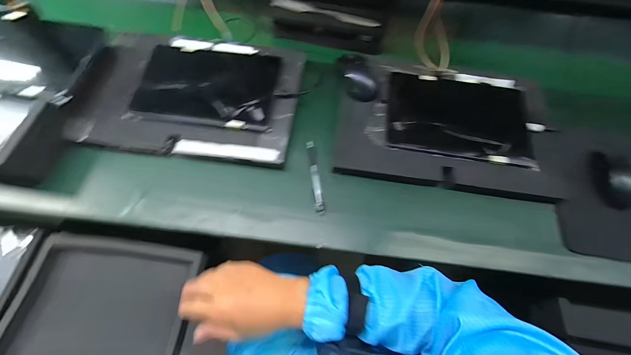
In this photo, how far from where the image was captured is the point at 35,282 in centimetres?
46.8

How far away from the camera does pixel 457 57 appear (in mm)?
822

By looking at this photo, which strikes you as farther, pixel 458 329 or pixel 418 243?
pixel 418 243

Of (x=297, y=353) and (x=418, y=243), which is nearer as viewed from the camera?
(x=297, y=353)

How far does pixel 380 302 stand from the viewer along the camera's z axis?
34.3cm

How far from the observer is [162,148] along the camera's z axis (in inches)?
18.38

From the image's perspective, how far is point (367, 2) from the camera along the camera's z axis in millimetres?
528

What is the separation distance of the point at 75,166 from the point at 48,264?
18.3 centimetres

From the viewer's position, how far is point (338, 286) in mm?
362

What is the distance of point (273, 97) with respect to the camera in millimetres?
498

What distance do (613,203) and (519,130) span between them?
172mm

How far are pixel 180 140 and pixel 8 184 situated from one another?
0.300 metres

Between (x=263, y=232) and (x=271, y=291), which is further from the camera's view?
(x=263, y=232)

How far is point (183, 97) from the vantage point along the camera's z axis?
0.476 meters

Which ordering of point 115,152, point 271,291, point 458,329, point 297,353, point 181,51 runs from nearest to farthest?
point 458,329
point 271,291
point 297,353
point 115,152
point 181,51

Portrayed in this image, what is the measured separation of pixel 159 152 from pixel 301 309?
1.141ft

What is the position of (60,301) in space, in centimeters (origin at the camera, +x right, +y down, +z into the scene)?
(-44.7, 21.7, 47.6)

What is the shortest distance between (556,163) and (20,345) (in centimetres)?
104.6

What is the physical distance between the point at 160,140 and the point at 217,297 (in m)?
0.284

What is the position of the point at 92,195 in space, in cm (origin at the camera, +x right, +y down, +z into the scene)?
(-38.2, 3.0, 46.5)

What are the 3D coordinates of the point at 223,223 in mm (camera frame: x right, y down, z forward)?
(-148, 74, 438)

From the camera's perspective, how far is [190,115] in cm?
47.1

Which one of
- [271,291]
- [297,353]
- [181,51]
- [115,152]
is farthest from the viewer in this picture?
[181,51]
